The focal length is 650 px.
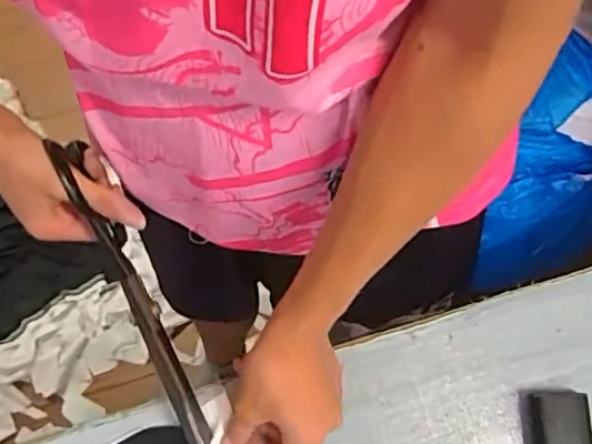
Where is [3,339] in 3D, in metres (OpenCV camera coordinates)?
(-0.548, 0.222, 1.245)

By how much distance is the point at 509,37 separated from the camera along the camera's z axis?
256 mm

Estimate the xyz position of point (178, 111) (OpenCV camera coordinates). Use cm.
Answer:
(-6.9, -6.5, 39.2)

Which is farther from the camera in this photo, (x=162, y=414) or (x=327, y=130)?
(x=162, y=414)

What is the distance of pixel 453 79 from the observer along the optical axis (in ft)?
0.925

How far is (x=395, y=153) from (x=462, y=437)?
0.938 ft

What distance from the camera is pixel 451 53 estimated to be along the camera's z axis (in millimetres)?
279

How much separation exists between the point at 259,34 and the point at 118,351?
1.090 metres

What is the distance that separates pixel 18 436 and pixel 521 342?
1.028 m

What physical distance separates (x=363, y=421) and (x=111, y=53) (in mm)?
336

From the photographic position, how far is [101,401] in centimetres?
123.0

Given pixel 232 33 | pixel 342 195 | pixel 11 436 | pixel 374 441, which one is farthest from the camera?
pixel 11 436

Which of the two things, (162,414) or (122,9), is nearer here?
(122,9)

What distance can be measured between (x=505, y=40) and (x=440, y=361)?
1.047ft

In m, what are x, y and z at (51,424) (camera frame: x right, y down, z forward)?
(-0.448, 0.375, 1.208)

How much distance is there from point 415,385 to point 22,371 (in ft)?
3.097

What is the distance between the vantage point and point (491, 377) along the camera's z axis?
1.674ft

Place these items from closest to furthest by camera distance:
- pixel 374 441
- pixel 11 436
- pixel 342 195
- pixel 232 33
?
pixel 232 33 → pixel 342 195 → pixel 374 441 → pixel 11 436

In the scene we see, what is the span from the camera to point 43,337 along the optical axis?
1.257 metres

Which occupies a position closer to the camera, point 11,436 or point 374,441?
point 374,441

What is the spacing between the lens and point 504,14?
24.4 cm

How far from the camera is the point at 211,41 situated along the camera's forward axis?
0.300 m

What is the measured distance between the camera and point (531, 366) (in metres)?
0.509
